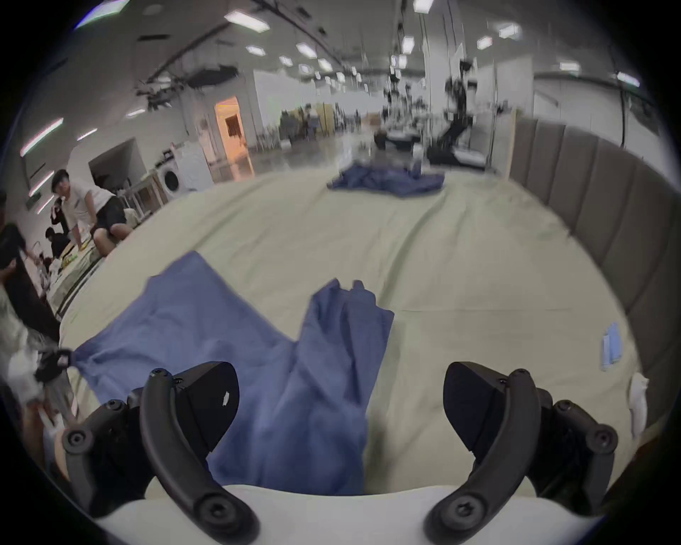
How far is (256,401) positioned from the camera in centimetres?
16.7

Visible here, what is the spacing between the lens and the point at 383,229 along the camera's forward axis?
39.7 centimetres

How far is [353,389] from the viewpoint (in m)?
0.17

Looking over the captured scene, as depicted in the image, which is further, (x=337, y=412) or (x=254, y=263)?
(x=254, y=263)

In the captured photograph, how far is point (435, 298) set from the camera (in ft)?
0.85

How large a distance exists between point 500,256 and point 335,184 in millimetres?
506

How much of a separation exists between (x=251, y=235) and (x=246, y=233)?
0.02 meters

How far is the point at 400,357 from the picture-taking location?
0.20 m

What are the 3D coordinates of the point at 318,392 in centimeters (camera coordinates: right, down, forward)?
(-2.1, 11.5, 17.1)

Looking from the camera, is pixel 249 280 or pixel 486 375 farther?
pixel 249 280

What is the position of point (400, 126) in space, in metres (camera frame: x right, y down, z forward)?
(1.172, -2.879, 3.170)

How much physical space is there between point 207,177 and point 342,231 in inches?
126.32

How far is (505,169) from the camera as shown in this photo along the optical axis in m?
1.89

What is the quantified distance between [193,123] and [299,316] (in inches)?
344.53

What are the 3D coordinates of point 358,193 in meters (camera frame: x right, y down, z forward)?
(0.050, -0.226, 0.547)

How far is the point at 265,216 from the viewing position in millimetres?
498

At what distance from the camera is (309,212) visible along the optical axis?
1.594 ft

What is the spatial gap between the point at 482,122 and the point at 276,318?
3.99 m

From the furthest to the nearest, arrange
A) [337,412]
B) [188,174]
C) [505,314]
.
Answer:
[188,174]
[505,314]
[337,412]

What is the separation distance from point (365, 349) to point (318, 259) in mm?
187

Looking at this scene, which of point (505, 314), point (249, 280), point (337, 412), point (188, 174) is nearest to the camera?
point (337, 412)

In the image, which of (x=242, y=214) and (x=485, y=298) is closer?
(x=485, y=298)

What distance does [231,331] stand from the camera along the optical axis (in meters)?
0.24
